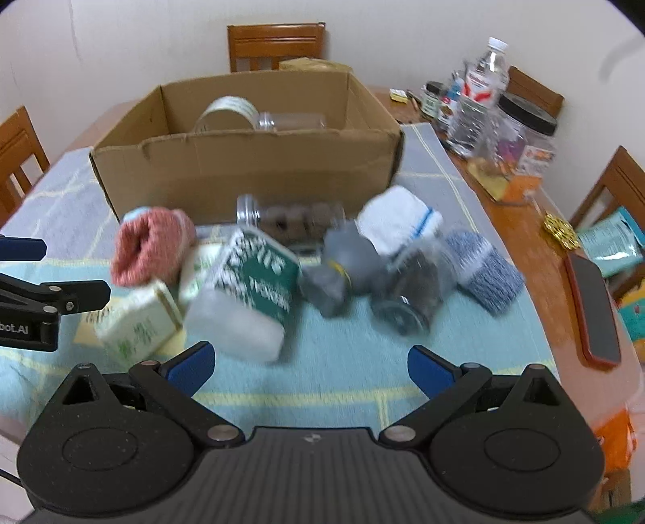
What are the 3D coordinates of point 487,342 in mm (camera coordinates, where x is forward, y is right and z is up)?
(223, 151, -57)

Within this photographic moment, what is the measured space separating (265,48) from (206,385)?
1.20 m

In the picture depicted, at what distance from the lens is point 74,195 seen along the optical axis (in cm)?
32.9

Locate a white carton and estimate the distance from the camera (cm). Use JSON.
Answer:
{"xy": [139, 322], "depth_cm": 18.2}

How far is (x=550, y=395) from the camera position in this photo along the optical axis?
0.06 metres

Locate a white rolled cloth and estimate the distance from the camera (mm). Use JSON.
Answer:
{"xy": [398, 219], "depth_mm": 255}

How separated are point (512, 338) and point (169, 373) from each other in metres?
0.27

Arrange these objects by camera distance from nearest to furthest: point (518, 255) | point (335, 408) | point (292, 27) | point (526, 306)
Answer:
point (335, 408)
point (526, 306)
point (518, 255)
point (292, 27)

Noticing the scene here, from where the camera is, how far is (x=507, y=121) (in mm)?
286

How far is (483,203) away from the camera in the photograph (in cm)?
35.0

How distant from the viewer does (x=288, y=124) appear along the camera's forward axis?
364 mm

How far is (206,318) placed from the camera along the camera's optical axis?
17.4cm

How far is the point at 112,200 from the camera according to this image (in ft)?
0.81

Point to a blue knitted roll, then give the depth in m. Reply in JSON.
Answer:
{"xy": [481, 270], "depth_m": 0.215}

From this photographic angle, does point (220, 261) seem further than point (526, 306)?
No

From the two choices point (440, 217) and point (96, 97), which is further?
point (96, 97)

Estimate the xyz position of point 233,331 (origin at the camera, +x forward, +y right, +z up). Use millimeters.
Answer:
(182, -49, -35)

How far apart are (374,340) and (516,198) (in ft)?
1.03

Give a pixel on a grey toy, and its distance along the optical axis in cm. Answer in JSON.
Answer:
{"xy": [343, 270], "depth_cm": 21.9}

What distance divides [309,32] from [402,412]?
1.24 metres

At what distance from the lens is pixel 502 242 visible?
0.30m
